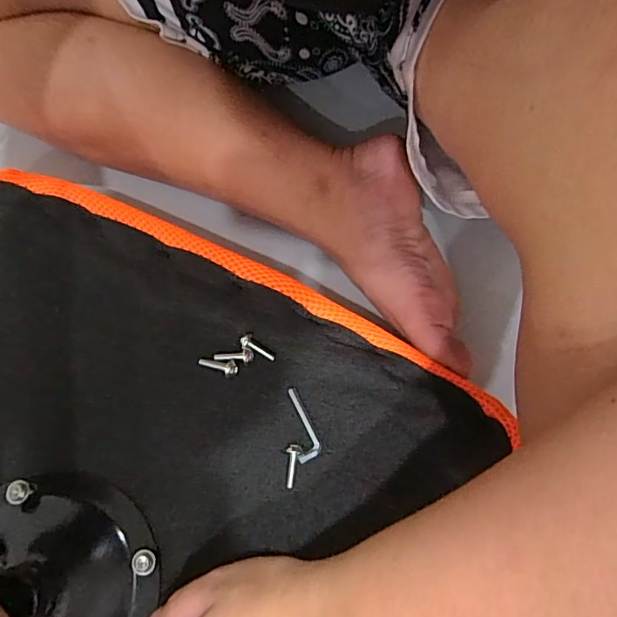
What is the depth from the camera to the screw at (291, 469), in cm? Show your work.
Opposite edges: (297, 444), (286, 488)
Real size parallel to the image plane: about 2.8 cm
Apparent size = sqrt((297 - 286)^2 + (488 - 444)^2) = 45 px
Focal length: about 500 px
Distance = focal length * real size / apparent size = 500 * 2.8 / 45 = 31.1 cm
